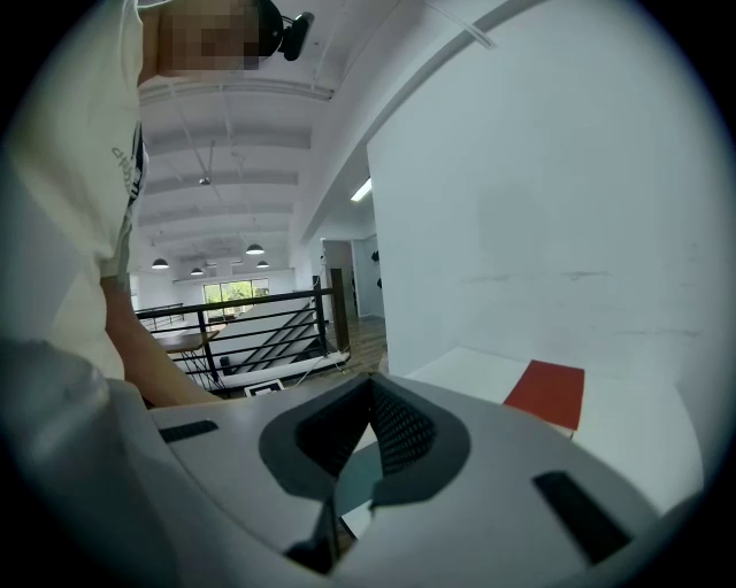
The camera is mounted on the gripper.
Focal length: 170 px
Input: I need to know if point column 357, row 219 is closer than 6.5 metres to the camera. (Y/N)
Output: Y
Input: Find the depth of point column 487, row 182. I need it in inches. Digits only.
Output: 18.3
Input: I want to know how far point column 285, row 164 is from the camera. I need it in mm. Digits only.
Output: 2981
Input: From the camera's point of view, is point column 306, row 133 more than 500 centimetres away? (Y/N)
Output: N
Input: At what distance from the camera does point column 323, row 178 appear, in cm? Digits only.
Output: 182.8
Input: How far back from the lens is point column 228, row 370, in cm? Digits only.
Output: 166.5
